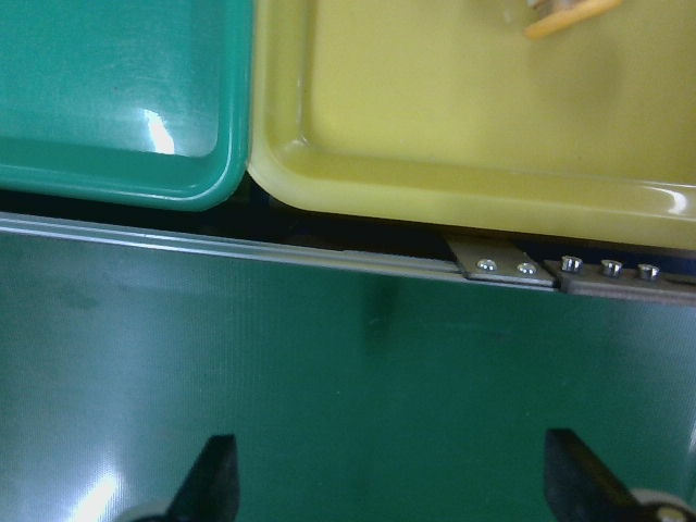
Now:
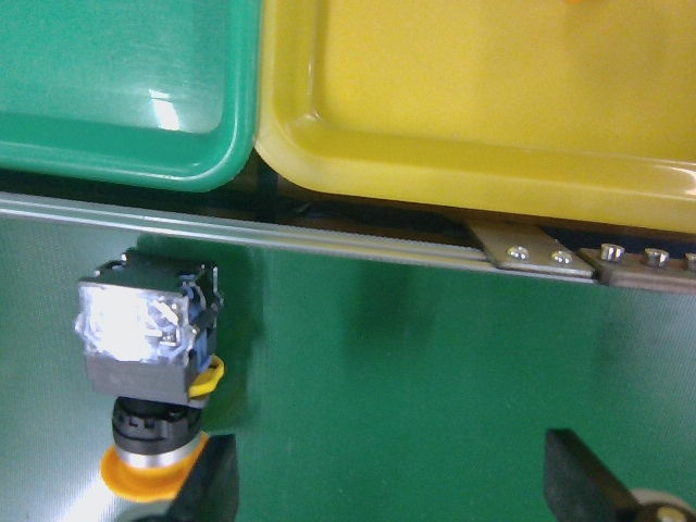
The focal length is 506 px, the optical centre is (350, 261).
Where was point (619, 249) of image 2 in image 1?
[577, 261]
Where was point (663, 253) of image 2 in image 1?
[617, 264]
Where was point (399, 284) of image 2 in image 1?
[383, 295]
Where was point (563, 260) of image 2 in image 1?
[528, 271]
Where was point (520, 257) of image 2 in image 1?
[488, 268]
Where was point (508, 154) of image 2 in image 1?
[480, 175]
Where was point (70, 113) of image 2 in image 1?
[75, 139]
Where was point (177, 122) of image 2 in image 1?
[174, 146]
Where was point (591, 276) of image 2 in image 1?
[552, 285]
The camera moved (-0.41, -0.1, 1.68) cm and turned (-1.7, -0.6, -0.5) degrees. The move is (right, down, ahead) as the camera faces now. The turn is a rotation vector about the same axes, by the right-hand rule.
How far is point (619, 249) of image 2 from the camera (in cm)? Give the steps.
In image 1: (577, 261)
Lens distortion: small
Without the rotation = (577, 261) rotated by (1.7, 0.6, 0.5) degrees = (584, 248)
Shift in x = 584 - 619 = -35 px
Pixels from centre = 584 - 350 = 234 px
Depth = (focal length * move right - pixels from centre * move ahead) / shift = (506 * (-0.41) - 234 * 1.68) / (-35) = (-207.46 - 393.12) / (-35) = -600.58 / (-35) = 17.2 cm
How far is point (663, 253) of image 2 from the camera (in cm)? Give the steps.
In image 1: (617, 264)
Lens distortion: small
Without the rotation = (617, 264) rotated by (1.7, 0.6, 0.5) degrees = (624, 251)
Shift in x = 624 - 663 = -39 px
Pixels from centre = 624 - 350 = 274 px
Depth = (focal length * move right - pixels from centre * move ahead) / shift = (506 * (-0.41) - 274 * 1.68) / (-39) = (-207.46 - 460.32) / (-39) = -667.78 / (-39) = 17.1 cm
